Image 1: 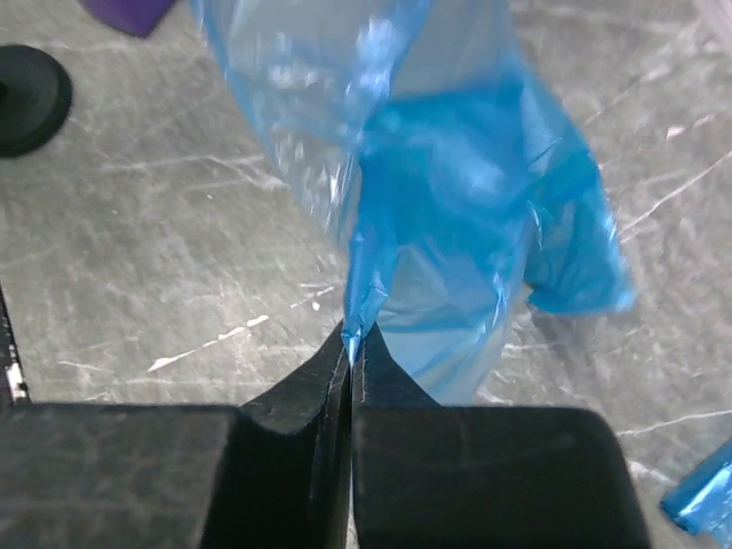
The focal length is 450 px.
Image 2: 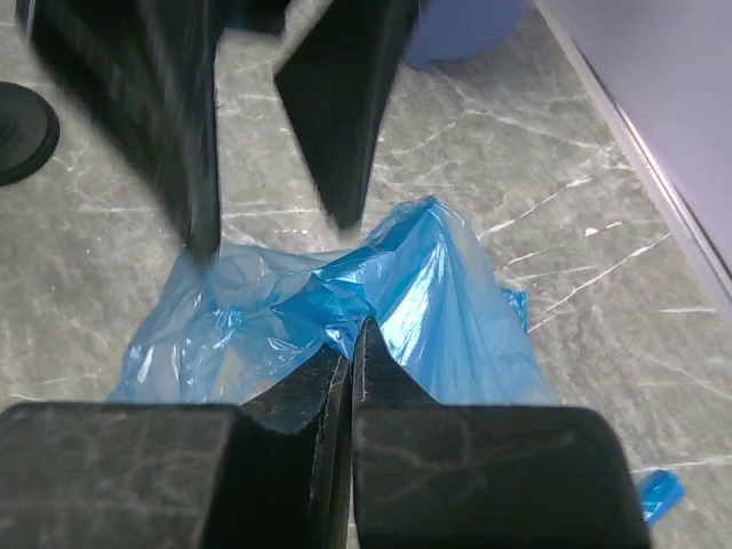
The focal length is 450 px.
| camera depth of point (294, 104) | 183 millimeters |
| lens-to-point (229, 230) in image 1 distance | 404 millimeters |
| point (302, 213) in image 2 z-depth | 464 millimeters |
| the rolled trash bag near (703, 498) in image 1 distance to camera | 320 millimeters |
